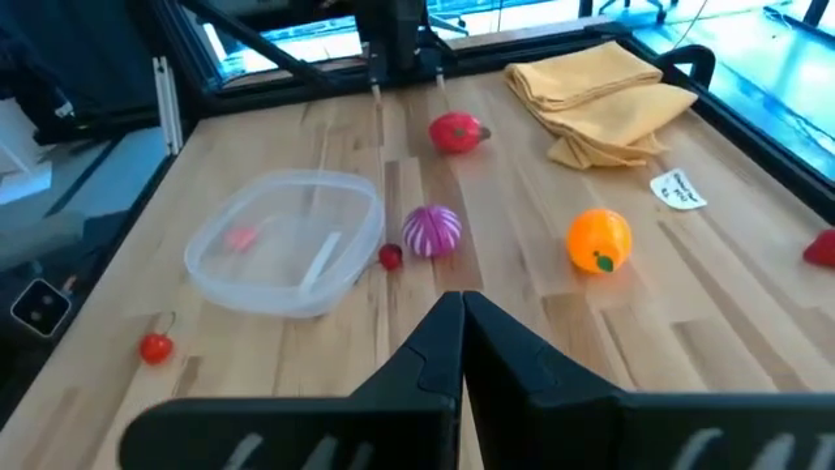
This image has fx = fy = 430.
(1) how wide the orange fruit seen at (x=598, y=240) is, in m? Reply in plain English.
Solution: The physical width of the orange fruit seen at (x=598, y=240) comes out to 0.053m.
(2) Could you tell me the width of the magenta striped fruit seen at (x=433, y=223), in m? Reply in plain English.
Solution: Width-wise, the magenta striped fruit seen at (x=433, y=223) comes in at 0.055m.
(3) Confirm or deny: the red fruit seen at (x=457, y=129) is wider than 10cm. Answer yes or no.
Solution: No
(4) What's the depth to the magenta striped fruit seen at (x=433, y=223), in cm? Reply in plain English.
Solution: The magenta striped fruit seen at (x=433, y=223) sits 40.4cm from the camera.
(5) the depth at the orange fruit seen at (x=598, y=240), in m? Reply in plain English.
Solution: The orange fruit seen at (x=598, y=240) is at a depth of 0.356m.
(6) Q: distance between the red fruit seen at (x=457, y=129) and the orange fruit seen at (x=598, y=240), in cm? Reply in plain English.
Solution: Going straight from the red fruit seen at (x=457, y=129) to the orange fruit seen at (x=598, y=240) covers 24.2cm.
